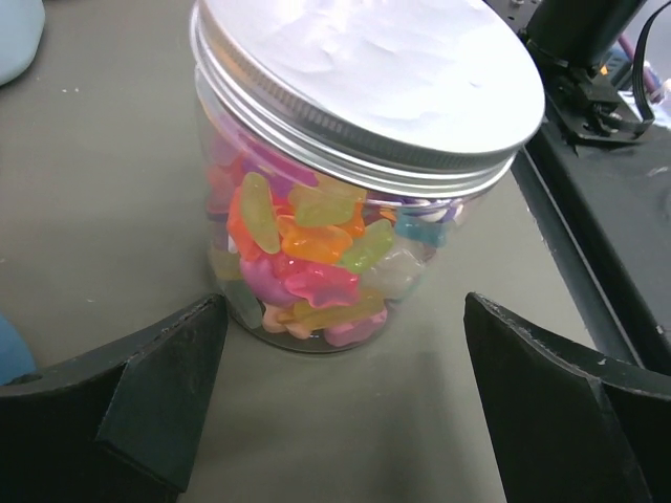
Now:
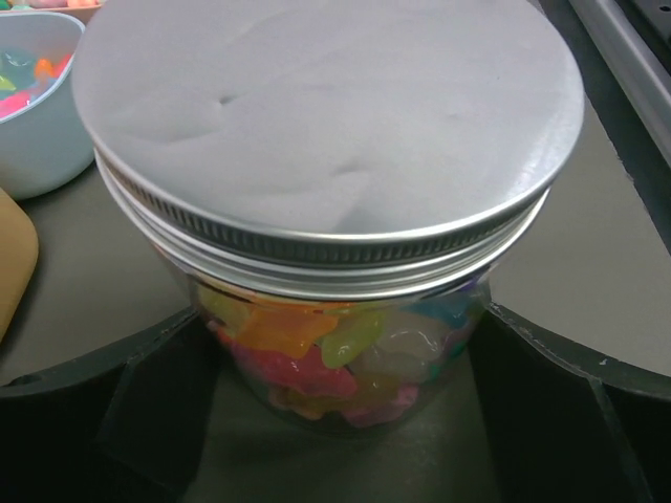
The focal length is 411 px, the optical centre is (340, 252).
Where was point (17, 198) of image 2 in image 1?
out of view
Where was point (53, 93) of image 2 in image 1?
out of view
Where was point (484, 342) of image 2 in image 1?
on the gripper
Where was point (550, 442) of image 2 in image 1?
on the gripper
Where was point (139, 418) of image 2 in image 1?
on the gripper
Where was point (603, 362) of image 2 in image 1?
on the gripper
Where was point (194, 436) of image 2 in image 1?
on the gripper
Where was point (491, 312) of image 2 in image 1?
on the gripper
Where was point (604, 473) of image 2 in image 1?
on the gripper
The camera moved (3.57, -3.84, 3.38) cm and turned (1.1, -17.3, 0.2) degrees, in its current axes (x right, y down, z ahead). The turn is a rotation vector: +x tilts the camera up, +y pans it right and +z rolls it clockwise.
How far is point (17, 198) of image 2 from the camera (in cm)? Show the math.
Same point in image 1: out of view, so can't triangulate
Depth ≈ 18.4 cm
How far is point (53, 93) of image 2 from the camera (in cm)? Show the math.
Same point in image 1: out of view, so can't triangulate
Depth ≈ 17.0 cm
